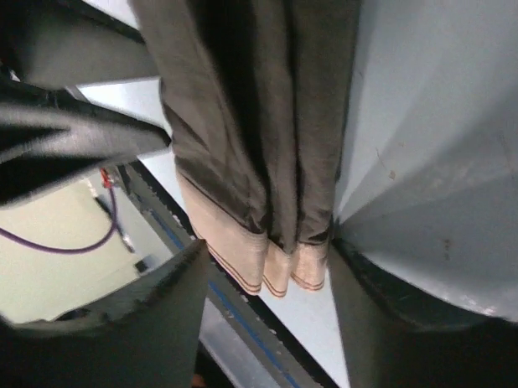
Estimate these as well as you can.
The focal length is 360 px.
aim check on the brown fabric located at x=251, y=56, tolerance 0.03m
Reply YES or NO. NO
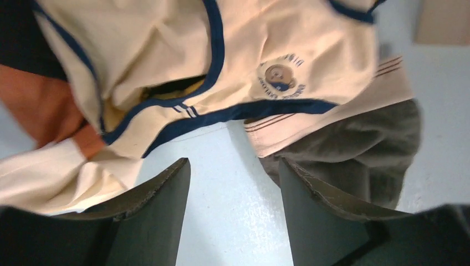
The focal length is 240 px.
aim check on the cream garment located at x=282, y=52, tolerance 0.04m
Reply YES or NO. NO
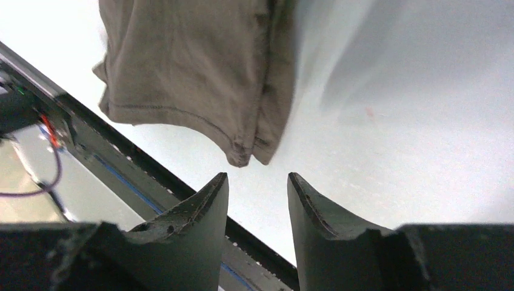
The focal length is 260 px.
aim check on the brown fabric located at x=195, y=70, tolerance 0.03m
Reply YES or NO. NO
